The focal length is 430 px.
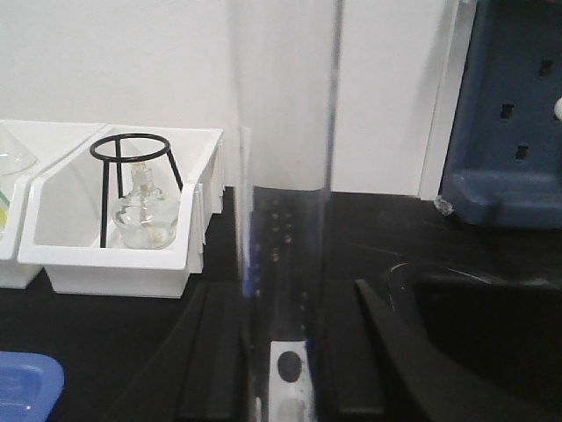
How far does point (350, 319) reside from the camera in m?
0.095

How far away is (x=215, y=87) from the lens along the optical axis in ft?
2.027

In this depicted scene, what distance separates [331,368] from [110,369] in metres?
0.337

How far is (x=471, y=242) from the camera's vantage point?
556 mm

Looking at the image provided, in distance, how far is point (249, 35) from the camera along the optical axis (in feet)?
1.664

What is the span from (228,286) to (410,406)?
0.052 metres

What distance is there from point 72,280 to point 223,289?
38.5cm

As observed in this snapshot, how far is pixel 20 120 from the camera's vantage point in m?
0.600

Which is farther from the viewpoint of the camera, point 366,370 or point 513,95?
point 513,95

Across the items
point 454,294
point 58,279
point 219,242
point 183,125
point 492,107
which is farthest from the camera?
point 183,125

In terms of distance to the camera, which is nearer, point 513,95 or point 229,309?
point 229,309

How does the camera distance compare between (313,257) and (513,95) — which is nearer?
(313,257)

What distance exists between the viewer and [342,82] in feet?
1.973

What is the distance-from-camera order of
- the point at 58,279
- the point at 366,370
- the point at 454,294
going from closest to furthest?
the point at 366,370, the point at 58,279, the point at 454,294

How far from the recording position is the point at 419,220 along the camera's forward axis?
601 mm

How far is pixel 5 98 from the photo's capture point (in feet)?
2.106

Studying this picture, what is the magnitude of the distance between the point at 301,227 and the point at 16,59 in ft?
2.235

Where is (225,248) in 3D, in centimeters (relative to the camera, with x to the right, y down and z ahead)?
(-7.0, 6.1, 52.6)

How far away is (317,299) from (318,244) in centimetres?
1.2

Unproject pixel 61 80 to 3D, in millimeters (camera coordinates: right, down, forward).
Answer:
(-318, -169, 626)

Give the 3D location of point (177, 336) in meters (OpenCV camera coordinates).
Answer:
(-0.022, 0.028, 0.089)

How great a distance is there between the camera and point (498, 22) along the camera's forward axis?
0.532 m

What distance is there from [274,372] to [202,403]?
2.4cm
